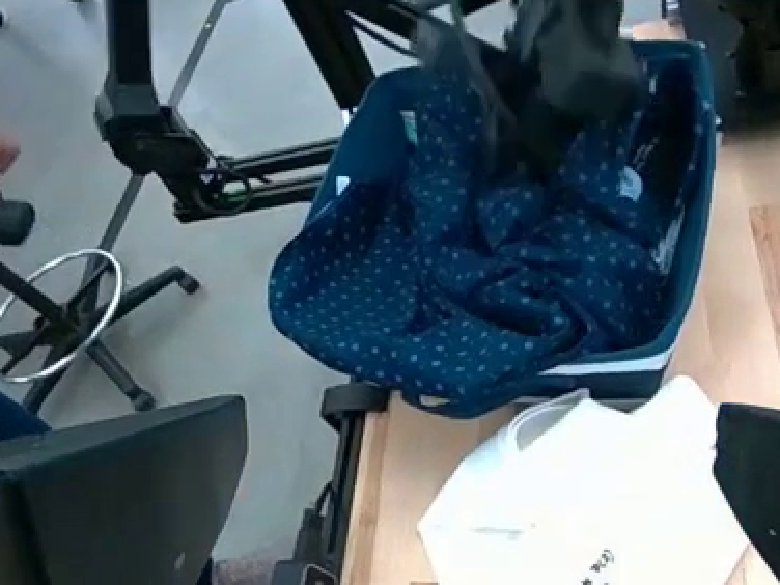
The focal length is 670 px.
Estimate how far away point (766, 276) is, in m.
0.519
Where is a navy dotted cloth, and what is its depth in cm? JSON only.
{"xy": [461, 279], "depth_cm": 46.9}
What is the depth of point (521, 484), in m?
0.455
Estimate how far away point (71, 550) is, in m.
0.068
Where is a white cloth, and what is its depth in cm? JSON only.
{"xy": [586, 540], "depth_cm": 43.5}
